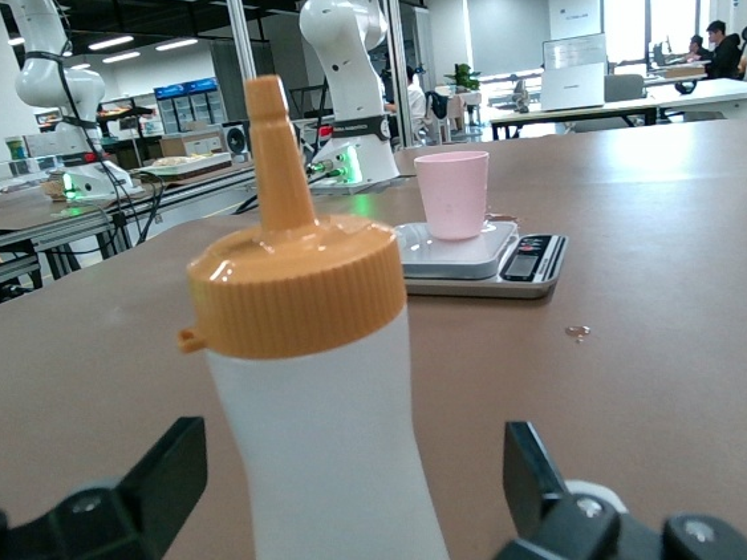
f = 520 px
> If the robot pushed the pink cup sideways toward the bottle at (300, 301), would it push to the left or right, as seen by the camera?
left
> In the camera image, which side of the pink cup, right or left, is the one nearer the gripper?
left
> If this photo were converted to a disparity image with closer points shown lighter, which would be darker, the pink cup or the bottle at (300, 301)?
the pink cup
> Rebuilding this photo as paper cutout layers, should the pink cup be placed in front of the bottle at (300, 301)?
no
